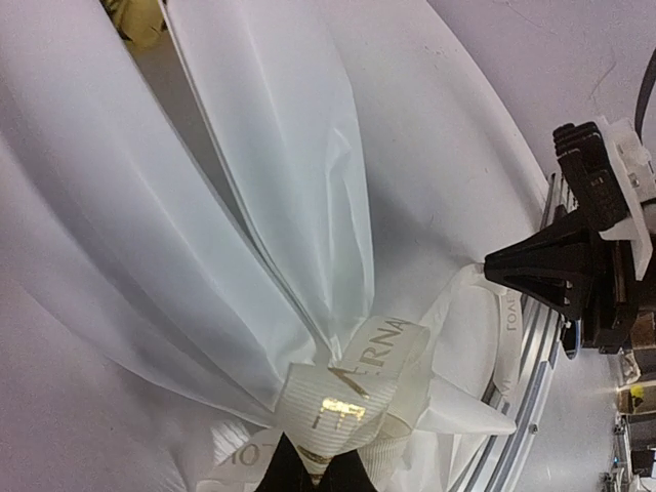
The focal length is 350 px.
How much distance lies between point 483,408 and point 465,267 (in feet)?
0.50

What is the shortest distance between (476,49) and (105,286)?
24.46 inches

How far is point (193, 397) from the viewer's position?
5.51 inches

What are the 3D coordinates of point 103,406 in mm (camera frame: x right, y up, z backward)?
(-95, -73, -121)

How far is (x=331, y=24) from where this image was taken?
0.29 meters

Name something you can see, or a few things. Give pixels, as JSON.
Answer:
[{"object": "ribbon", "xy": [354, 395]}]

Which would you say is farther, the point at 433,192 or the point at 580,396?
the point at 580,396

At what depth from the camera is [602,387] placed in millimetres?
445

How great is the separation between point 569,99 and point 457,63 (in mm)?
216

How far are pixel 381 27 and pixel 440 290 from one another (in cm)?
29.9

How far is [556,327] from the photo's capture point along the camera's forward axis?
36.0cm

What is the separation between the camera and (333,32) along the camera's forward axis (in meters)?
0.29

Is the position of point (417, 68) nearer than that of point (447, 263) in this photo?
No

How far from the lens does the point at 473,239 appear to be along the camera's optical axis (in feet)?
1.02

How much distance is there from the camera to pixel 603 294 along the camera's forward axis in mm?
159

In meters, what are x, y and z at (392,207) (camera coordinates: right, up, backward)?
(0.054, 0.024, -0.257)

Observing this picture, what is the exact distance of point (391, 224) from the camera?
9.89 inches

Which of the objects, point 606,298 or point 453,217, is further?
point 453,217
